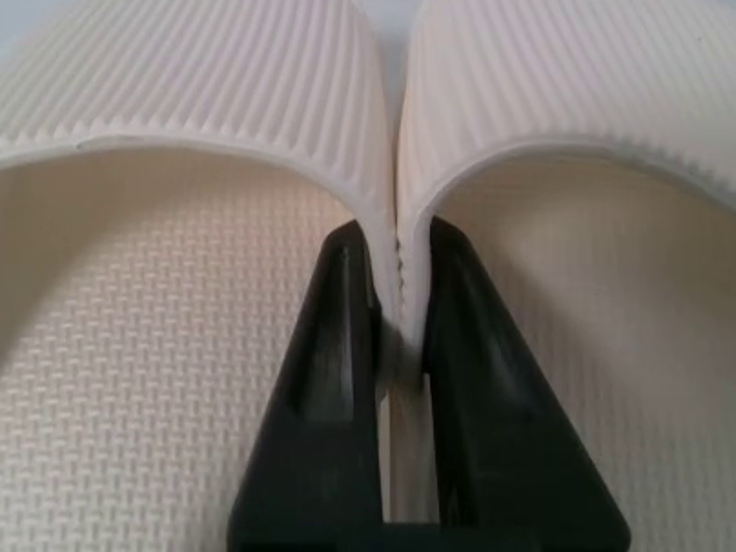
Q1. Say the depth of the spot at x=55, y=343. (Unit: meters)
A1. Looking through the camera, the spot at x=55, y=343 is about 0.181 m away.

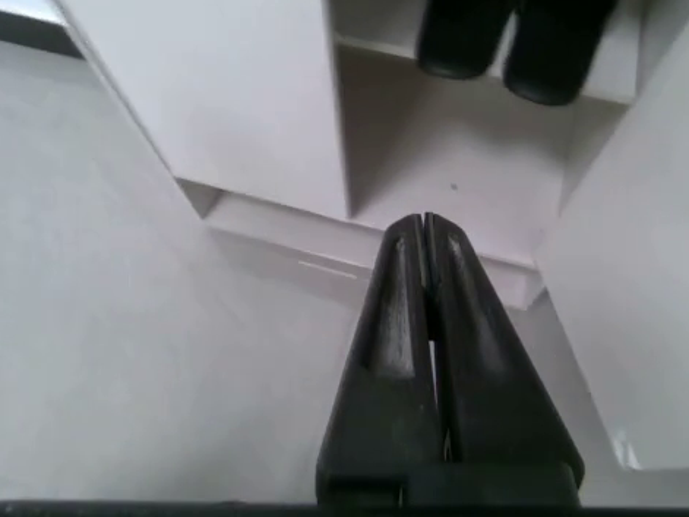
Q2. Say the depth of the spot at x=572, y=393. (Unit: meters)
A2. Looking through the camera, the spot at x=572, y=393 is about 0.639 m away.

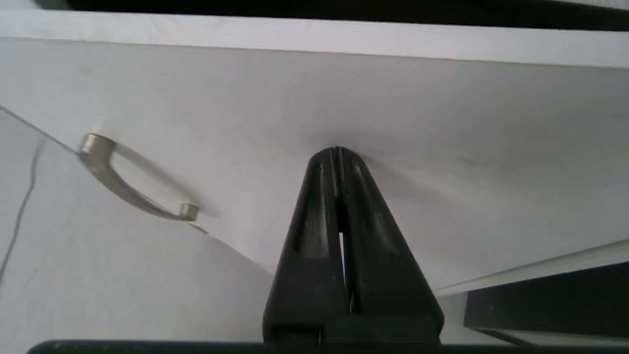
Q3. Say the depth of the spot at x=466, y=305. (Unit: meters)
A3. Looking through the camera, the spot at x=466, y=305 is about 0.824 m away.

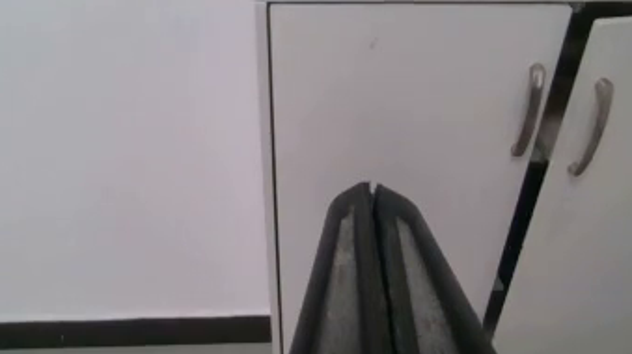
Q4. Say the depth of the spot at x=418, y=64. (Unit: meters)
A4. Looking through the camera, the spot at x=418, y=64 is about 0.496 m away.

